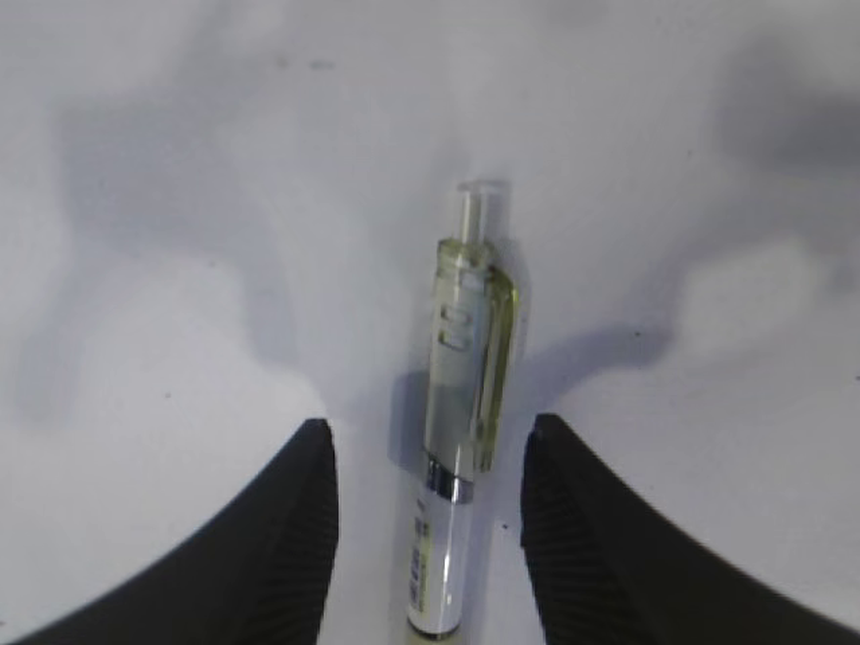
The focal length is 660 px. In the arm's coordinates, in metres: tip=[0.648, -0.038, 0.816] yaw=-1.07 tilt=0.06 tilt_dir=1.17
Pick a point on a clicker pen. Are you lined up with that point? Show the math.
Clicker pen: at (460, 445)
Spot straight below the gripper: (427, 410)
Error right in the image ≈ 0.006 m
Error up in the image ≈ -0.007 m
Image right, in the arm's axes = (cos(yaw), sin(yaw)) = (cos(-1.07), sin(-1.07)) = (0.480, -0.877)
Image up, in the arm's axes = (-sin(yaw), cos(yaw)) = (0.877, 0.480)
Move = error right · image right + error up · image up = 0.006 · (0.480, -0.877) + (-0.007) · (0.877, 0.480) = (-0.003, -0.009) m
Goal = tip + move = (0.648, -0.038) + (-0.003, -0.009) = (0.645, -0.047) m
Distance to move = √((-0.003)² + (-0.009)²) = 0.009 m
Lined up (within 0.02 m)? 0.009 < 0.02, so yes
